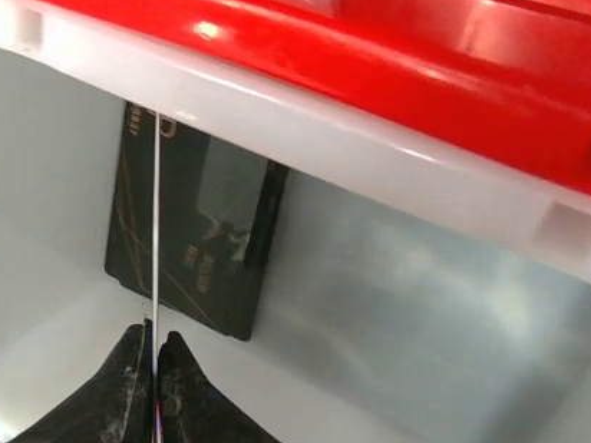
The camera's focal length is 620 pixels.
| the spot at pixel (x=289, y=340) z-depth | 201 millimetres |
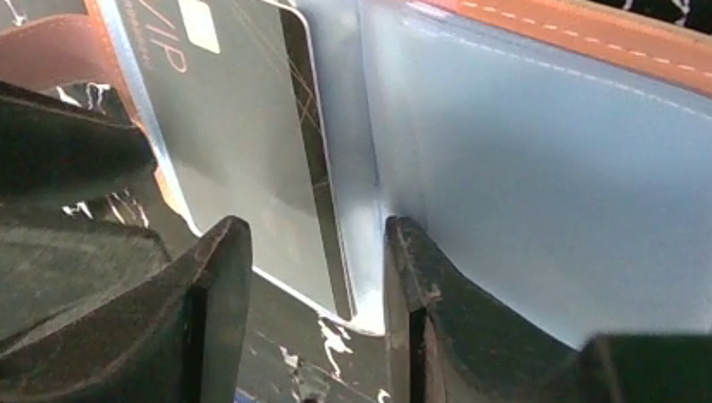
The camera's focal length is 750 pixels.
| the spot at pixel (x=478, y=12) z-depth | 104 millimetres |
